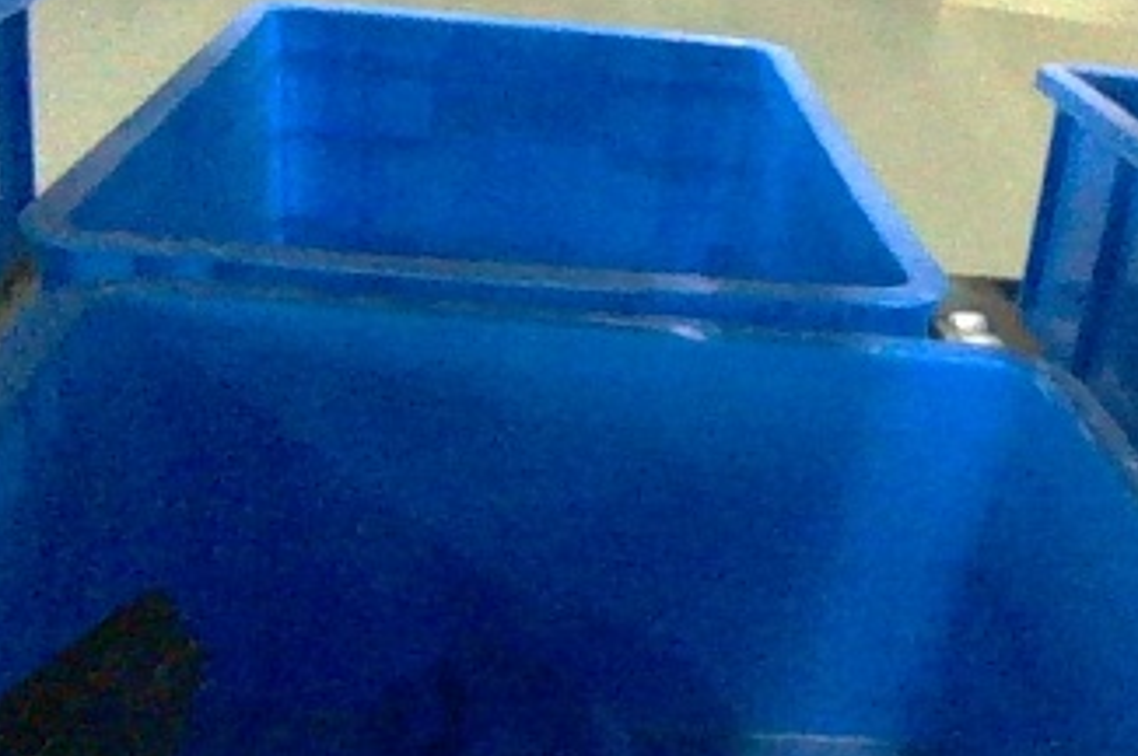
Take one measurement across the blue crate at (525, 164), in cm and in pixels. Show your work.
Actual size: about 31.5 cm
Endpoints: (111, 139), (877, 186)
Size in the image = sqrt((877 - 111)^2 + (186 - 139)^2) = 767 px
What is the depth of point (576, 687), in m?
0.483
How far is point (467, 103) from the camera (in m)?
0.857
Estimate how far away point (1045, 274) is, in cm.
89.3
